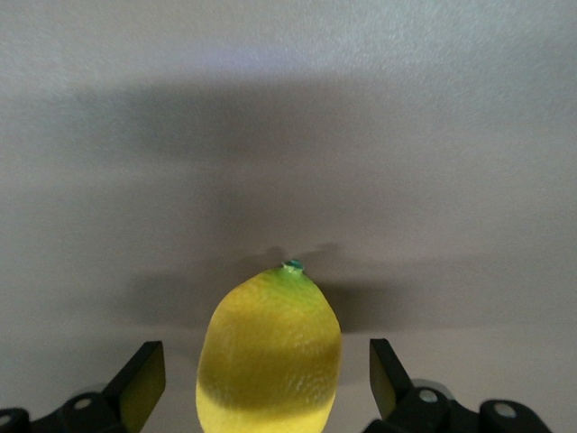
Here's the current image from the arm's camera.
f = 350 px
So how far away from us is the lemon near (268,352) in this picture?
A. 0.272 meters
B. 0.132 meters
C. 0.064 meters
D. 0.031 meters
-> B. 0.132 meters
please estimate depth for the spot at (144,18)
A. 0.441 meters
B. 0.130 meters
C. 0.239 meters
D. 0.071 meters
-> B. 0.130 meters
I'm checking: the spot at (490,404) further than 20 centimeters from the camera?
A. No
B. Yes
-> A. No
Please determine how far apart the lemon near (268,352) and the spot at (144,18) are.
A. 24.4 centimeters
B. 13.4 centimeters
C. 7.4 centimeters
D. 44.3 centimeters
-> B. 13.4 centimeters
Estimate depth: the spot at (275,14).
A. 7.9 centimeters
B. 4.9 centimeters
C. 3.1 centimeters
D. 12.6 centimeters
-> D. 12.6 centimeters
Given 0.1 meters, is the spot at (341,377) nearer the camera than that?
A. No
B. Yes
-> A. No
